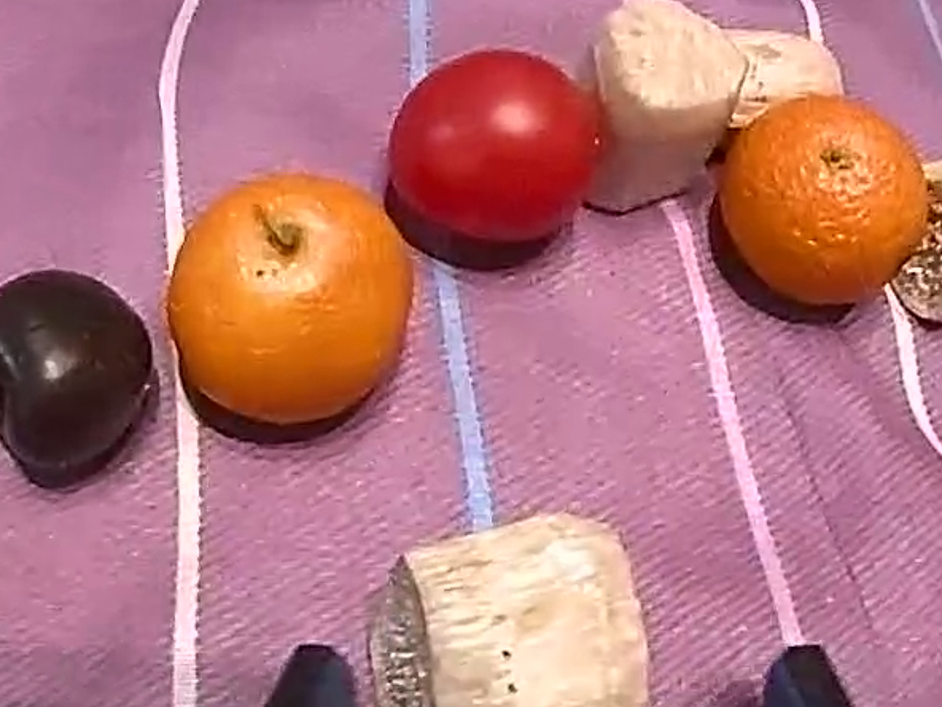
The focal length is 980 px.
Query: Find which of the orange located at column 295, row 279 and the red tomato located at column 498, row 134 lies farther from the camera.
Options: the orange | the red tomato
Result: the red tomato
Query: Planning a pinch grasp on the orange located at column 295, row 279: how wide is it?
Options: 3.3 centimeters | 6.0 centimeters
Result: 3.3 centimeters
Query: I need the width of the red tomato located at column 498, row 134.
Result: 3.1 centimeters
